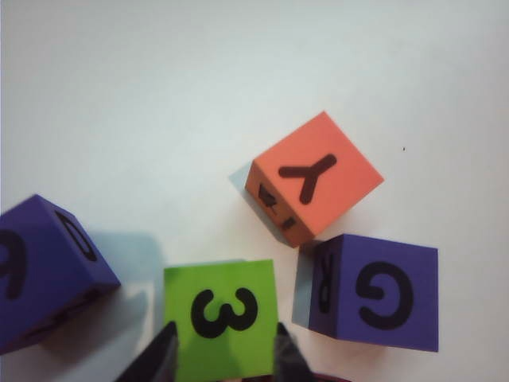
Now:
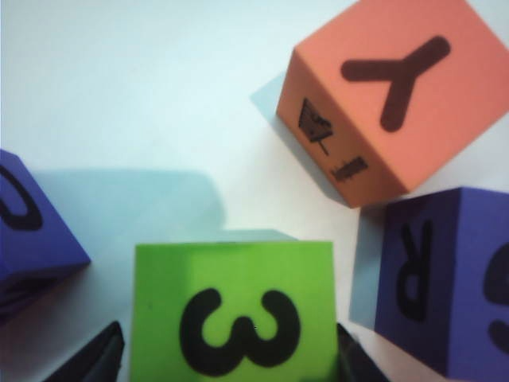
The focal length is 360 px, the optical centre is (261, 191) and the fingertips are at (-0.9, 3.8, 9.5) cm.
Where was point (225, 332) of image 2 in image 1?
[216, 313]
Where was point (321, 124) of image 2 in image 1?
[270, 197]
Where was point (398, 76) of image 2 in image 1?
[309, 175]
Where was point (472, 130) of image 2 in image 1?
[348, 203]
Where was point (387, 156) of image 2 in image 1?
[303, 217]
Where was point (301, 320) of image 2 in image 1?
[257, 303]
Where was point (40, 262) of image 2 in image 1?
[102, 279]
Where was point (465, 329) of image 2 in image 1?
[346, 311]
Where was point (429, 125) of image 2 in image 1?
[325, 200]
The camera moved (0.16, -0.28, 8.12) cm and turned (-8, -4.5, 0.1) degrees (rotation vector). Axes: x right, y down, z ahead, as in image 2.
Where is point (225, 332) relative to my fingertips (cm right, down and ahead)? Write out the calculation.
In image 1: (216, 313)
Lens distortion: small
Without the rotation = (216, 313) rotated by (8, 4.5, -0.1) degrees = (246, 259)
Parallax in y = 259 - 332 = -73 px
Pixels from centre = 259 - 191 = 68 px
Depth = (focal length * move down - pixels from centre * move ahead) / parallax = (360 * (-0.28) - 68 * 8.12) / (-73) = (-100.8 - 552.16) / (-73) = -652.96 / (-73) = 8.9 cm
Right of the camera = (x - centre x) * depth / focal length = (225 - 261) * 8.9 / 360 = -0.9 cm
Down from the camera = (y - centre y) * depth / focal length = (332 - 191) * 8.9 / 360 = 3.5 cm
From the fingertips = (right, down, depth) - fingertips = (-0.9, 3.5, 8.9) - (-0.9, 3.8, 9.5) = (0.0, -0.3, -0.6) cm
Between the fingers? yes
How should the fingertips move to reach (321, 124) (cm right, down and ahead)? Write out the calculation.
In image 1: (270, 197)
Lens distortion: small
Without the rotation = (270, 197) rotated by (8, 4.5, -0.1) degrees = (299, 146)
Parallax in x = 299 - 321 = -22 px
Pixels from centre = 299 - 261 = 38 px
Depth = (focal length * move right - pixels from centre * move ahead) / parallax = (360 * 0.16 - 38 * 8.12) / (-22) = (57.6 - 308.56) / (-22) = -250.96 / (-22) = 11.4 cm
Right of the camera = (x - centre x) * depth / focal length = (321 - 261) * 11.4 / 360 = 1.9 cm
Down from the camera = (y - centre y) * depth / focal length = (124 - 191) * 11.4 / 360 = -2.1 cm
From the fingertips = (right, down, depth) - fingertips = (1.9, -2.1, 11.4) - (-0.9, 3.8, 9.5) = (2.8, -5.9, 1.9) cm
Between the fingers? no
